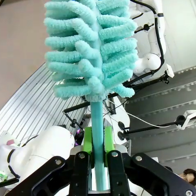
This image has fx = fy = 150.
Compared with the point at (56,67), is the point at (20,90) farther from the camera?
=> Yes
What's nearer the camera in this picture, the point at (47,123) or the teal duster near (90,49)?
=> The teal duster near (90,49)
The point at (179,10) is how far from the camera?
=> 2.604 metres
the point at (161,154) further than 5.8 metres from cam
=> No
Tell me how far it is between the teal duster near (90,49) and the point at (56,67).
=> 0.025 metres
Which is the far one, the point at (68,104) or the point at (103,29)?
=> The point at (68,104)
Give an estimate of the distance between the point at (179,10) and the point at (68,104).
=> 3.288 metres
